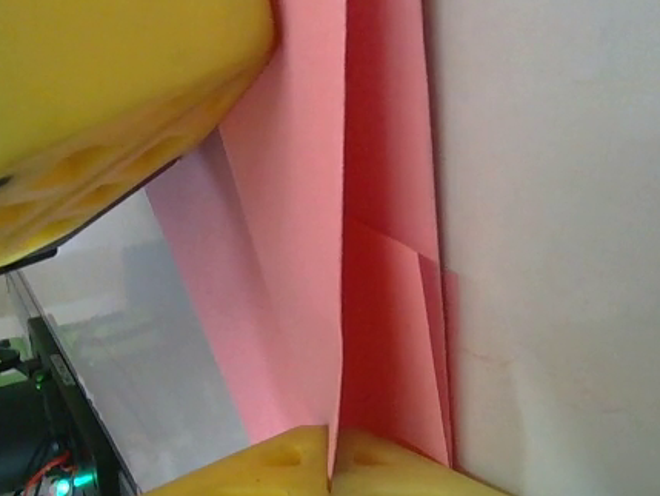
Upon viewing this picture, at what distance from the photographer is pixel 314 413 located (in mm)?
97

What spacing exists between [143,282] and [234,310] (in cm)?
7.9

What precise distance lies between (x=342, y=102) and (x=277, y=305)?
38mm

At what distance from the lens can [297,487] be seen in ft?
0.24

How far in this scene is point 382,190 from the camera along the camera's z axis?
0.08 meters

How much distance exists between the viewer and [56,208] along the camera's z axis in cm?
8.4

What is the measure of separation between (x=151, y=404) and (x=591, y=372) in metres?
0.18

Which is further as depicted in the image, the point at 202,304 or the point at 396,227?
the point at 202,304

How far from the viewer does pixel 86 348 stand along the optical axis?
305mm

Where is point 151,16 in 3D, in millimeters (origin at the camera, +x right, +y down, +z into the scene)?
(-19, -25, 64)

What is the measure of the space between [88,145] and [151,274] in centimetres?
12.5

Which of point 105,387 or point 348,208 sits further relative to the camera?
point 105,387

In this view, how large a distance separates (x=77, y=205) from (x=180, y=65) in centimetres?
3.5

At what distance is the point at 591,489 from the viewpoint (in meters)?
0.06

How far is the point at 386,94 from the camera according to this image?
0.07 meters

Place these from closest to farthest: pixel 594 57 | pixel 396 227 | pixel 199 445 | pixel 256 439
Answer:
pixel 594 57 → pixel 396 227 → pixel 256 439 → pixel 199 445

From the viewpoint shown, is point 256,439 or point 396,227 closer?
point 396,227

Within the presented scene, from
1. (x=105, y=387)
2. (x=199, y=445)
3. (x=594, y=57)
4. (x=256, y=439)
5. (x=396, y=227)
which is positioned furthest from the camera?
(x=105, y=387)

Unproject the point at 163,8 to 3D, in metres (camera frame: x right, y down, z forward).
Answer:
(-0.018, -0.026, 0.065)

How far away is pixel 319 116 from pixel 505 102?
0.02 m

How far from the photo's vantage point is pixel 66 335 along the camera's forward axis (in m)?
0.36

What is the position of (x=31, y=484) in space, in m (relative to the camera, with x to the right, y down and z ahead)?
(-0.173, 0.137, 0.347)

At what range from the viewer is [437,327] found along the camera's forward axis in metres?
0.08
